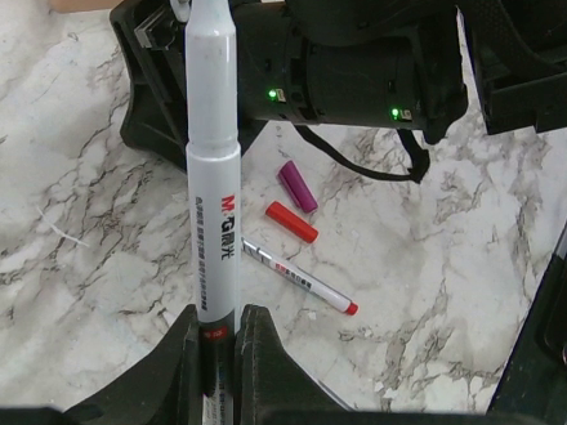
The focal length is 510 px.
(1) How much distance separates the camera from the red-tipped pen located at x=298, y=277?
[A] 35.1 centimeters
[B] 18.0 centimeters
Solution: A
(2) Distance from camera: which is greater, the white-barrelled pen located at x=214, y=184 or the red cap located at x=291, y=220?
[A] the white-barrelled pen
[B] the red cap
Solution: B
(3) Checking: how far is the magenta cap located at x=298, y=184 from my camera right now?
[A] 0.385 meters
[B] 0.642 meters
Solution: A
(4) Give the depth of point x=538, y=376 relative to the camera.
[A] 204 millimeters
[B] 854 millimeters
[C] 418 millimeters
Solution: C
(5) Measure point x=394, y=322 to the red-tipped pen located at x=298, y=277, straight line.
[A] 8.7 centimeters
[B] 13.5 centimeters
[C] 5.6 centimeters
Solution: A
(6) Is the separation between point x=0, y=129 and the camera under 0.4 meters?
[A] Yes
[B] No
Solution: A
